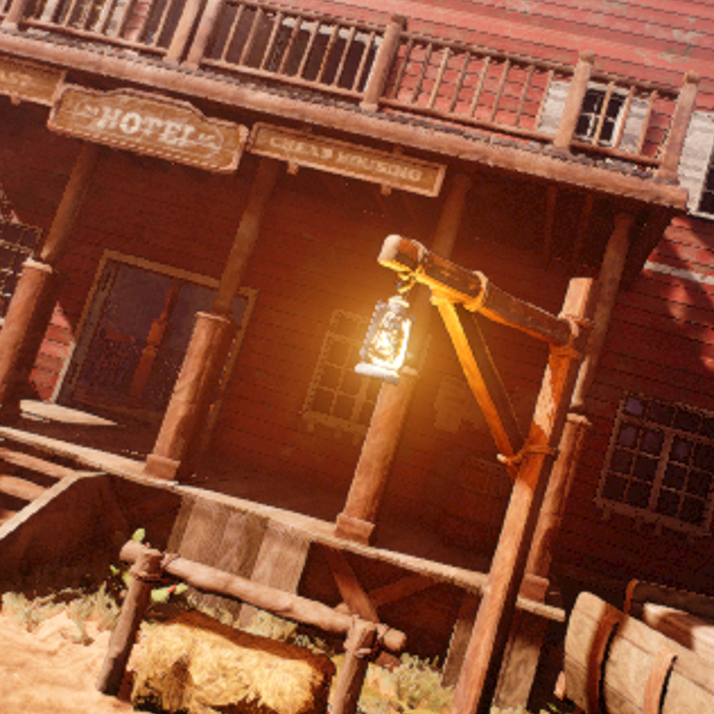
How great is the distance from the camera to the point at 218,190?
35.1 feet

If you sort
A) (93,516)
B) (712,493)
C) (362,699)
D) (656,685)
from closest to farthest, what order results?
(656,685) → (362,699) → (93,516) → (712,493)

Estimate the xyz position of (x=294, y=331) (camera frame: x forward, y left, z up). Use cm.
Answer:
(1014, 81, 37)

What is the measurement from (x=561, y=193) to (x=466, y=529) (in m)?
3.76

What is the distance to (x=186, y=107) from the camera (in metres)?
7.23

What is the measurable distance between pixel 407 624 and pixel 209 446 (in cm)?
441

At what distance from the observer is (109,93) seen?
292 inches

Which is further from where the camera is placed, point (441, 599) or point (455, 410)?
point (455, 410)

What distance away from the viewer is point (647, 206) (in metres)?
6.16

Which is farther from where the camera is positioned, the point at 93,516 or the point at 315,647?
the point at 93,516

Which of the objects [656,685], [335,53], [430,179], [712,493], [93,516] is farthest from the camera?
[335,53]

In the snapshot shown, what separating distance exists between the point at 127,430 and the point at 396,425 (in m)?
4.79

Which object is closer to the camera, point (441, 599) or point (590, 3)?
point (441, 599)

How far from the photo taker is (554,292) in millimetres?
9377

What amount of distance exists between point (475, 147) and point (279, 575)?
429cm

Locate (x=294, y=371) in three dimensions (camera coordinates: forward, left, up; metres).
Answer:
(10.07, 0.80, -0.19)

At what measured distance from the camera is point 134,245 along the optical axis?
10878mm

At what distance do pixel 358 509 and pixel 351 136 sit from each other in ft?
11.5

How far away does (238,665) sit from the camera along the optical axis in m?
4.71

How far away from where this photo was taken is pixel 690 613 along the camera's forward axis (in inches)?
178

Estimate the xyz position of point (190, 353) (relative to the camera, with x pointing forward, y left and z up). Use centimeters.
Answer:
(741, 160, 4)

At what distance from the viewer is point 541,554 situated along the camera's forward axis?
6378 millimetres

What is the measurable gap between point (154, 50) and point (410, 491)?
19.4 feet
